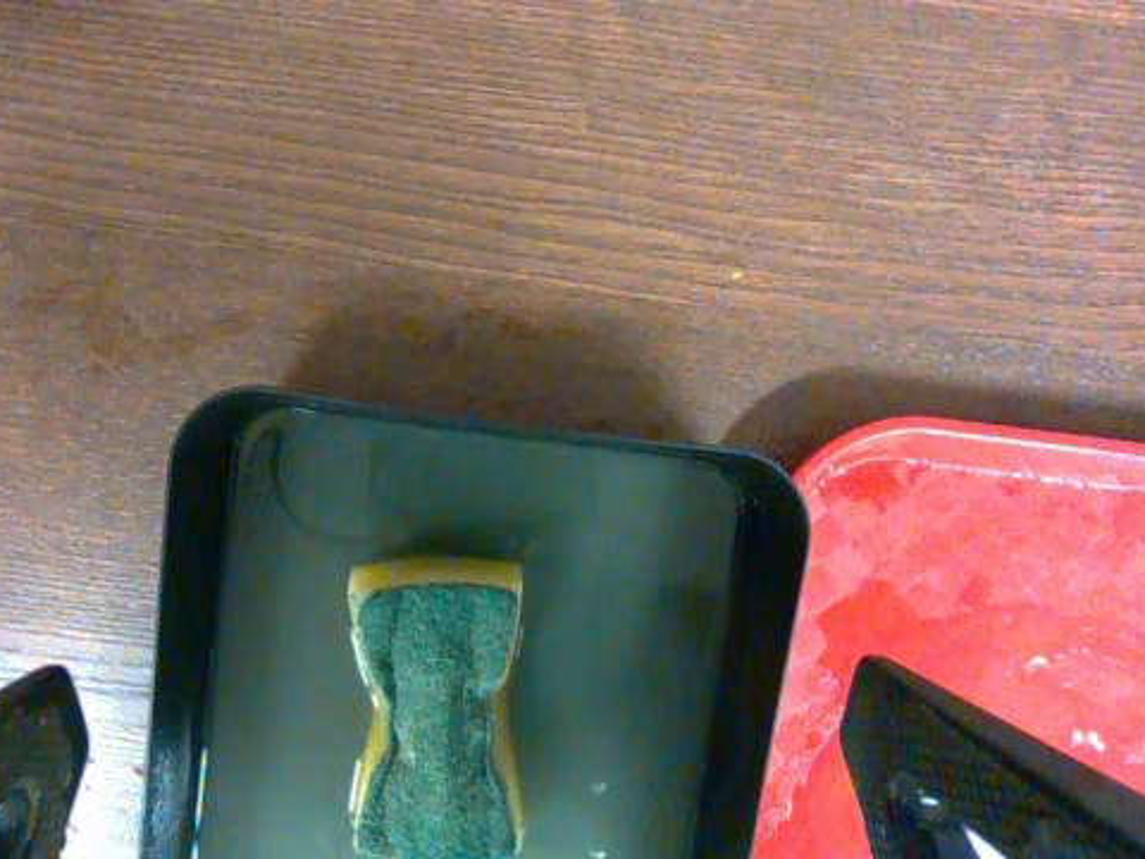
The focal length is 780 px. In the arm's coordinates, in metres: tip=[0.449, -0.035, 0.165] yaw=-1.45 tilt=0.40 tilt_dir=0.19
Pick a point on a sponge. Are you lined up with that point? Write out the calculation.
Sponge: at (432, 604)
Where the gripper would land: (483, 504)
Offset right in the image ≈ -0.014 m
Offset up in the image ≈ -0.027 m
Image right, in the arm's axes = (cos(yaw), sin(yaw)) = (cos(-1.45), sin(-1.45)) = (0.121, -0.993)
Image up, in the arm's axes = (-sin(yaw), cos(yaw)) = (0.993, 0.121)
Move = offset right × image right + offset up × image up = -0.014 × (0.121, -0.993) + (-0.027) × (0.993, 0.121) = (-0.029, 0.011) m
Goal = tip + move = (0.449, -0.035) + (-0.029, 0.011) = (0.420, -0.024) m
Length of the move = √((-0.029)² + 0.011²) = 0.031 m
Lined up (within 0.02 m)? 0.031 ≥ 0.02, so no
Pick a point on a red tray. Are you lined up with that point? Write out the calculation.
Red tray: at (1022, 557)
Where the gripper would land: (483, 504)
Offset right in the image ≈ 0.185 m
Offset up in the image ≈ -0.016 m
Image right, in the arm's axes = (cos(yaw), sin(yaw)) = (cos(-1.45), sin(-1.45)) = (0.121, -0.993)
Image up, in the arm's axes = (-sin(yaw), cos(yaw)) = (0.993, 0.121)
Move = offset right × image right + offset up × image up = 0.185 × (0.121, -0.993) + (-0.016) × (0.993, 0.121) = (0.006, -0.186) m
Goal = tip + move = (0.449, -0.035) + (0.006, -0.186) = (0.455, -0.221) m
Length of the move = √(0.006² + (-0.186)²) = 0.186 m
Lined up (within 0.02 m)? 0.186 ≥ 0.02, so no
